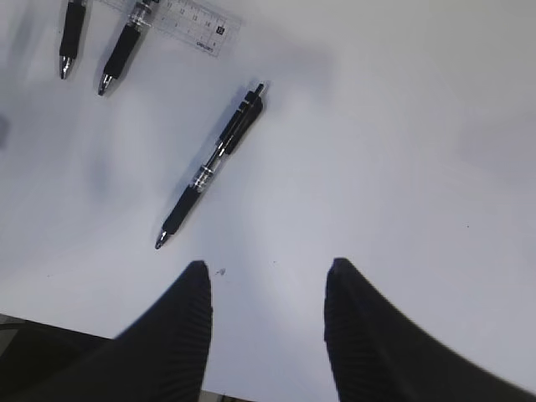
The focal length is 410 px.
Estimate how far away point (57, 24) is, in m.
0.305
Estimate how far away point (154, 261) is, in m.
0.322
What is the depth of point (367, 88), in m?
0.312
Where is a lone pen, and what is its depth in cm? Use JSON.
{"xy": [212, 165], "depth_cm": 30.8}
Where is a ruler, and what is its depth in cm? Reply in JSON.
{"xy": [181, 16], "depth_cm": 30.0}
